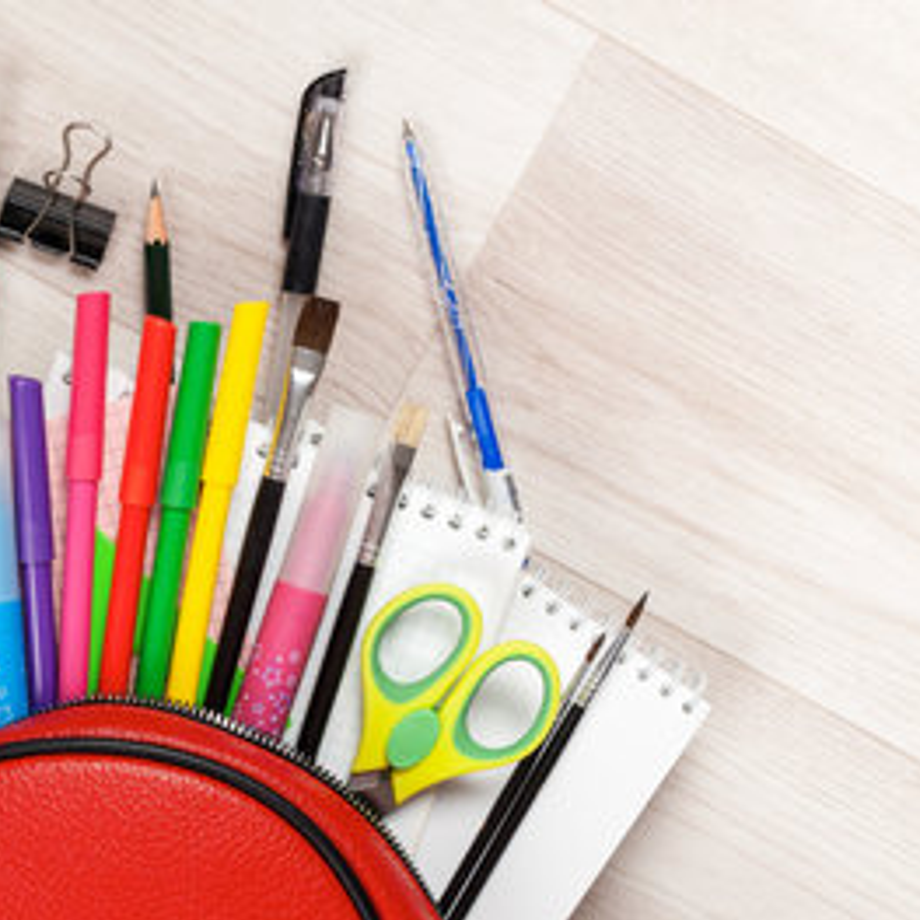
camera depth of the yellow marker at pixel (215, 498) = 670 mm
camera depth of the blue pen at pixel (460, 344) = 701 mm
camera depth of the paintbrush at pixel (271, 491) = 668 mm
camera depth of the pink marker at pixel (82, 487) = 670 mm
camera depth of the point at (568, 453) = 710 mm
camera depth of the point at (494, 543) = 683 mm
